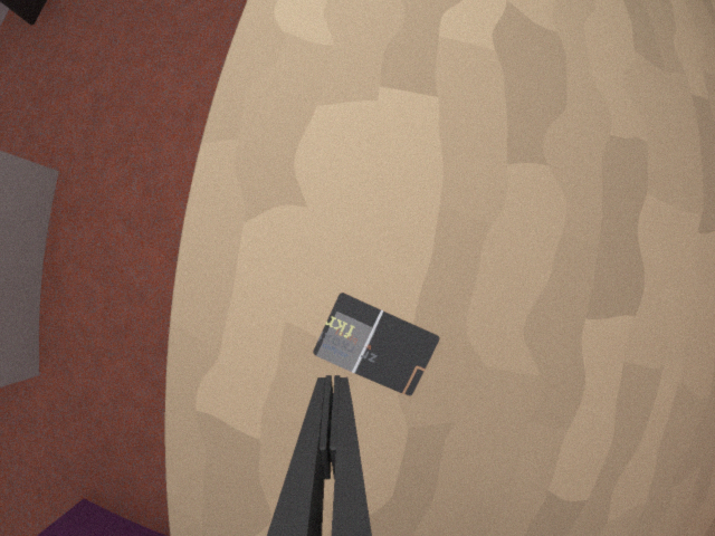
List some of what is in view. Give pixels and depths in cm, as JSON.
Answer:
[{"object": "card", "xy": [375, 344], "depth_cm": 27.8}]

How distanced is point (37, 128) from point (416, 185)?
5.979ft

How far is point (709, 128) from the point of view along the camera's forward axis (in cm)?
28.1

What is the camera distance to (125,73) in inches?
44.77

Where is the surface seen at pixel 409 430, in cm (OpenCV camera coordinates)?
(4.2, 13.2, 27.8)

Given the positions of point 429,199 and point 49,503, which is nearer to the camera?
point 429,199

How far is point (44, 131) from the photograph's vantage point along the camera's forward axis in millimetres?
1137

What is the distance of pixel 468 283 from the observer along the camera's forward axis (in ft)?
0.918

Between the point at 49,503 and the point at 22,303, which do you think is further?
the point at 49,503

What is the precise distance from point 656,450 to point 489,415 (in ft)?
0.759

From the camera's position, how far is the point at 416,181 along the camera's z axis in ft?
0.924

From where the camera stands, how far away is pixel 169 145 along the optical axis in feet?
3.700

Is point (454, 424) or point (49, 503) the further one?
point (49, 503)

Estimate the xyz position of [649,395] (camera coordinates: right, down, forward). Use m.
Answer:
(0.298, 0.130, 0.276)

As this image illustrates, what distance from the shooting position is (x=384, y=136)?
0.283 m

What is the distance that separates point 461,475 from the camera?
276 millimetres

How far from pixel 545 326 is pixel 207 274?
284 mm

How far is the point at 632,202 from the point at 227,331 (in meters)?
0.386
